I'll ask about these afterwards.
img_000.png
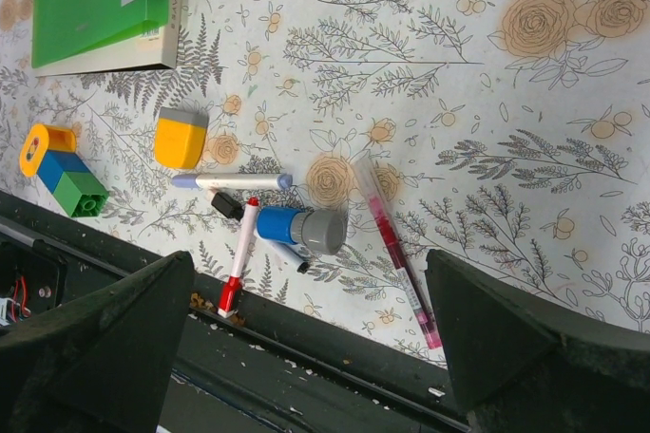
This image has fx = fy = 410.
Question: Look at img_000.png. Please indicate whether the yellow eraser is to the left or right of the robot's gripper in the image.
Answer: left

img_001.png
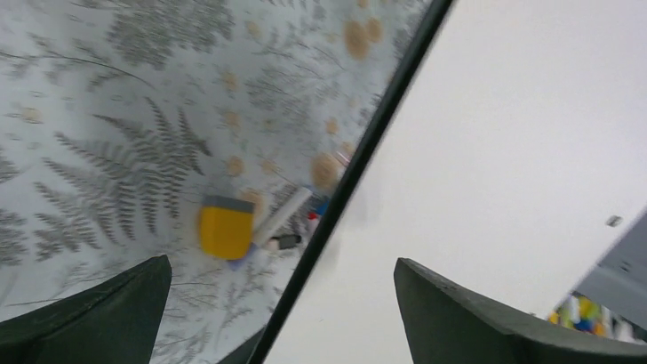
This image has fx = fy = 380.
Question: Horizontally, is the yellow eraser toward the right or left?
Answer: left

